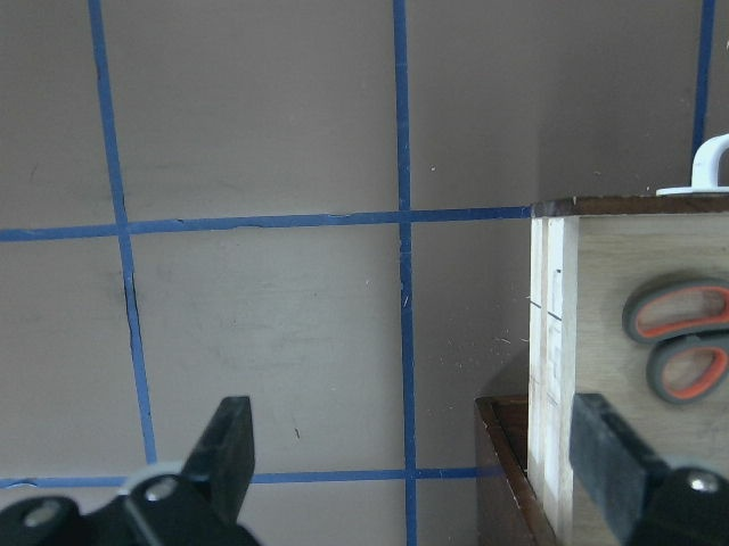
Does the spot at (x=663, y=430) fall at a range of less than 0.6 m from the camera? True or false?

true

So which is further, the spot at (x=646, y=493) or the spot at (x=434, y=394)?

the spot at (x=434, y=394)

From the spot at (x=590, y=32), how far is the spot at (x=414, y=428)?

0.358 m

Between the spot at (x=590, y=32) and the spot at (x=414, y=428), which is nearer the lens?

the spot at (x=590, y=32)

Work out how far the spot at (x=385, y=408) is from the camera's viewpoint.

0.473 m

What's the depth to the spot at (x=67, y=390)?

0.475 m

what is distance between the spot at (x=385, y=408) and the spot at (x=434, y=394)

0.045 m

